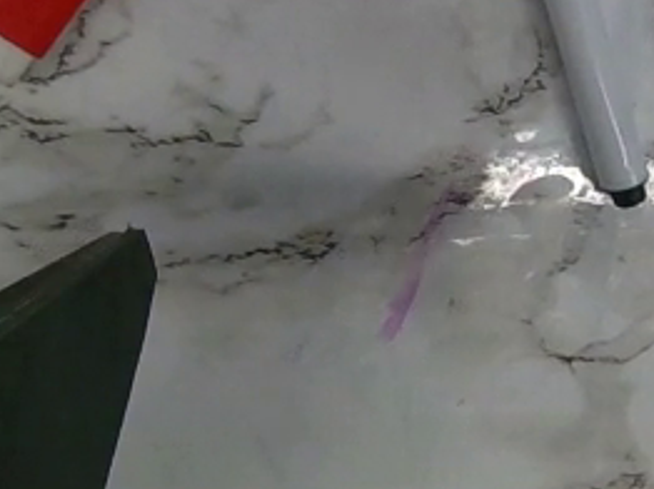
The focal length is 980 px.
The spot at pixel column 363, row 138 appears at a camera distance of 7.2 inches.
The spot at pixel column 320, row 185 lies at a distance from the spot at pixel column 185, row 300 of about 1.3 inches.
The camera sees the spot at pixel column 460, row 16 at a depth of 7.0 inches.
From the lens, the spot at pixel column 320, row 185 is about 7.3 inches away.
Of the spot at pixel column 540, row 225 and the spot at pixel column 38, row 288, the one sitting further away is the spot at pixel column 540, row 225.
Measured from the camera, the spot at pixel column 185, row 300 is 7.4 inches away.
